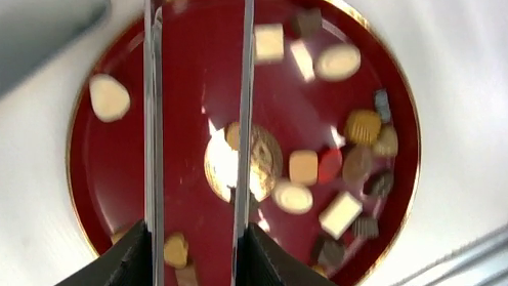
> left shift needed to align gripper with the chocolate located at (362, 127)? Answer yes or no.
no
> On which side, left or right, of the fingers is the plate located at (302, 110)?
right
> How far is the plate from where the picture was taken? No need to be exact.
around 35cm
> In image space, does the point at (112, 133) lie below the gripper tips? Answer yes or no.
no
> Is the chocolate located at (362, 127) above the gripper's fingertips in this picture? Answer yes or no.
yes
